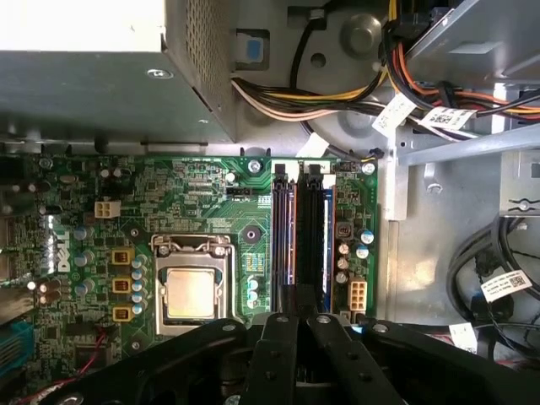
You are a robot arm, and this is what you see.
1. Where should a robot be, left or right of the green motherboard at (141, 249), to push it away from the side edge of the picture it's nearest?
left
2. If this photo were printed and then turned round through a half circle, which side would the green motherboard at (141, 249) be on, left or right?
right
